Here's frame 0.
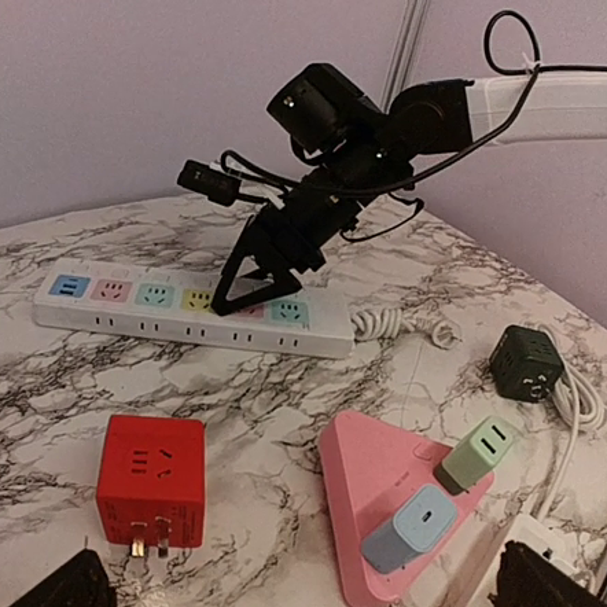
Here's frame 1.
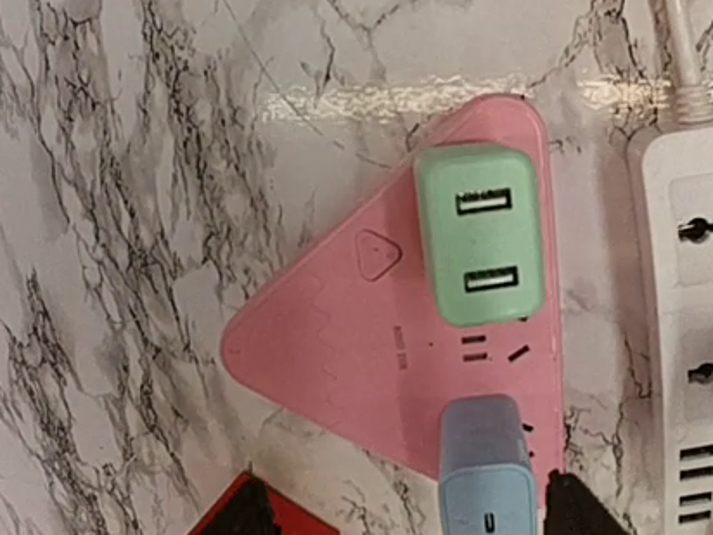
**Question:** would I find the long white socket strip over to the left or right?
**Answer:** right

